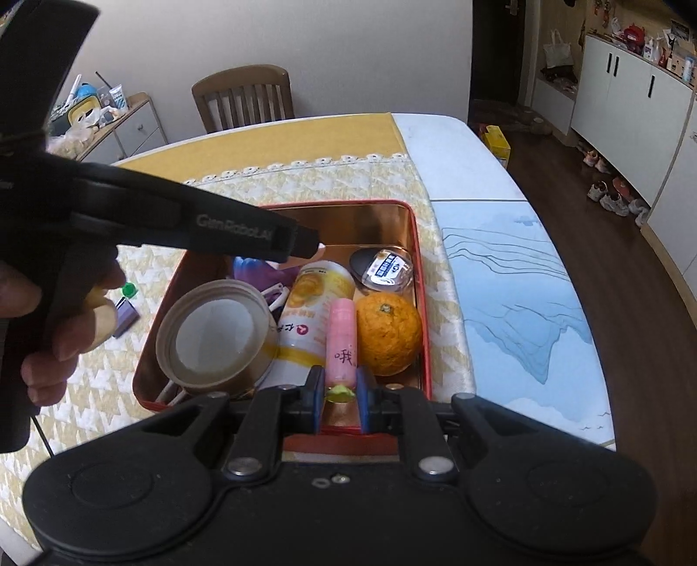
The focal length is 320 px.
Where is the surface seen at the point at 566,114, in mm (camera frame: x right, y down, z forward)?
(1705, -1402, 1736)

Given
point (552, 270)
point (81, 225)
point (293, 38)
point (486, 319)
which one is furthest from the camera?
point (293, 38)

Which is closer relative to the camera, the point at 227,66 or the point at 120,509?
the point at 120,509

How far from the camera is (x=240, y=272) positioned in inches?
9.34

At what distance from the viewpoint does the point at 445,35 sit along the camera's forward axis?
0.85 m

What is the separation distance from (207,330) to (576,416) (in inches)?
10.66

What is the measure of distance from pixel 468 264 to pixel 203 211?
0.26 meters

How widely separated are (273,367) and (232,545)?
0.15 meters

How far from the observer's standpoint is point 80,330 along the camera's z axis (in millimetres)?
101

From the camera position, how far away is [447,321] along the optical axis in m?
0.25

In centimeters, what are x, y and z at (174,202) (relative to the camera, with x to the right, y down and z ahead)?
(-4.7, -2.7, 7.9)

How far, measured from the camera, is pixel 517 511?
40 mm

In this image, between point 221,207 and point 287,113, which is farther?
point 287,113

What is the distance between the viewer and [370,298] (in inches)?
7.81

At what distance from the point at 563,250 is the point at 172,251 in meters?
1.53

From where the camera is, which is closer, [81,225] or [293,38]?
[81,225]

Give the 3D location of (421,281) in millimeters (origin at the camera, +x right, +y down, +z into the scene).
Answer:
(49, -10, 201)

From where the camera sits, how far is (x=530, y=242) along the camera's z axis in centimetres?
29.9

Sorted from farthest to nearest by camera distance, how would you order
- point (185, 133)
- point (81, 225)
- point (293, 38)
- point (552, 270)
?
point (185, 133), point (293, 38), point (552, 270), point (81, 225)

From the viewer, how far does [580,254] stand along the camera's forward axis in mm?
1217

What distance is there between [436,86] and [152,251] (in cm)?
118.4

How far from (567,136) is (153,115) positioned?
267.5 centimetres

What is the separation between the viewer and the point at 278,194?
0.38 m
